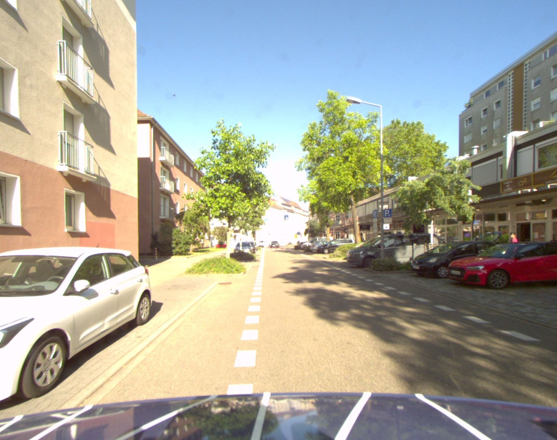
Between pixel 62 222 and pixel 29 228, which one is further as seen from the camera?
pixel 62 222

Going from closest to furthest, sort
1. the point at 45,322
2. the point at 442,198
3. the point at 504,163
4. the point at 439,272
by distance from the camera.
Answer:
the point at 45,322 → the point at 439,272 → the point at 442,198 → the point at 504,163

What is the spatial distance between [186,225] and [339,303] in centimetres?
2515

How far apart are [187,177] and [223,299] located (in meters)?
32.1

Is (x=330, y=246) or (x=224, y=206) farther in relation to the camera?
(x=330, y=246)

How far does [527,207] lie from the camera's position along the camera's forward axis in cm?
1727

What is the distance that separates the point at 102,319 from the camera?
397 cm

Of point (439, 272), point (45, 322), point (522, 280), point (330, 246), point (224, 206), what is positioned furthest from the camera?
point (330, 246)

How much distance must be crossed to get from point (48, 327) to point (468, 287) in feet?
35.1

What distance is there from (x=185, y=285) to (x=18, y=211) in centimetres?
555

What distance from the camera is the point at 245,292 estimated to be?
973 cm

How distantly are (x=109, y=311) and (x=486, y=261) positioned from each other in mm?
10813

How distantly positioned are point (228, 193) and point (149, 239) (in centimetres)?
1421

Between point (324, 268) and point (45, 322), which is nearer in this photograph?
point (45, 322)

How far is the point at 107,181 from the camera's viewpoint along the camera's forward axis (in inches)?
483

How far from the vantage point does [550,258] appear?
31.2 ft

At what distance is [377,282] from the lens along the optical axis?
11859mm

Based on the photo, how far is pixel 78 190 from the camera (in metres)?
10.3

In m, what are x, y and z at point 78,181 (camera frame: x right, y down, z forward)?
(-7.04, -1.33, 10.29)

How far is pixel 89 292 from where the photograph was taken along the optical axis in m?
4.37

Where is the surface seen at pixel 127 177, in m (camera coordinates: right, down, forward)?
(-7.20, -1.96, 14.01)

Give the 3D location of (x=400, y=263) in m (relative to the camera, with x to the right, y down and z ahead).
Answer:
(5.99, 2.19, 14.80)

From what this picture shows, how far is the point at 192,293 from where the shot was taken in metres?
9.56
